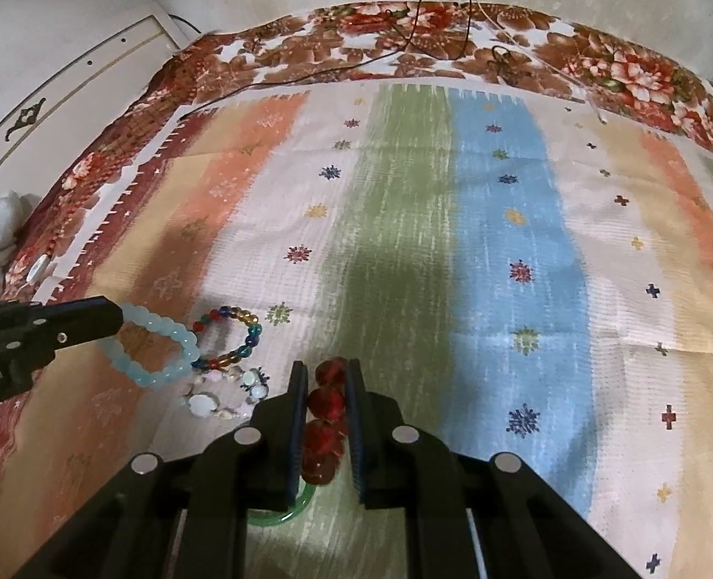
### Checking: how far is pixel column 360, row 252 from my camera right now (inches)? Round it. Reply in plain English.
The camera sees pixel column 360, row 252 at a depth of 11 inches.

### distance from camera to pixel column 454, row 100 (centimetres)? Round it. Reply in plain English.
From the viewpoint of this photo, pixel column 454, row 100 is 42 centimetres away.

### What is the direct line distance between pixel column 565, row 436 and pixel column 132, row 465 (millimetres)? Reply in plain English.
The Euclidean distance from pixel column 565, row 436 to pixel column 132, row 465 measures 232 millimetres.

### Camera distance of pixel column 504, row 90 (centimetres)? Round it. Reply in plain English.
Pixel column 504, row 90 sits 43 centimetres from the camera.

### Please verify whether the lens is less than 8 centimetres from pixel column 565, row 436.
No.

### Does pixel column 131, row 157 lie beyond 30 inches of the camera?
No.

